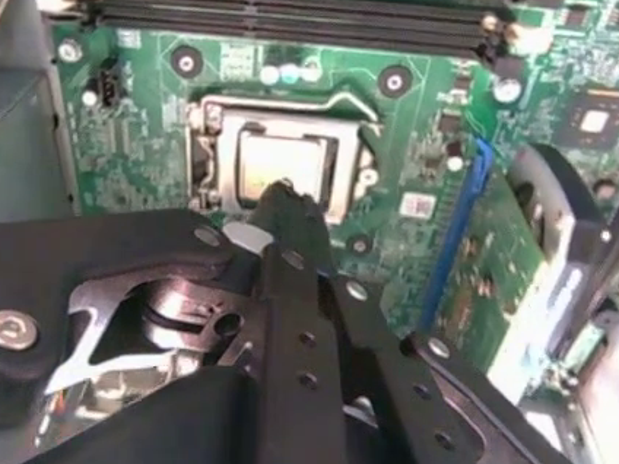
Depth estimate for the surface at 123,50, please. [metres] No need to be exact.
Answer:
Approximately 0.21 metres.
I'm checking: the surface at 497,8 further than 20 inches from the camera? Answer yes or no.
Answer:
no
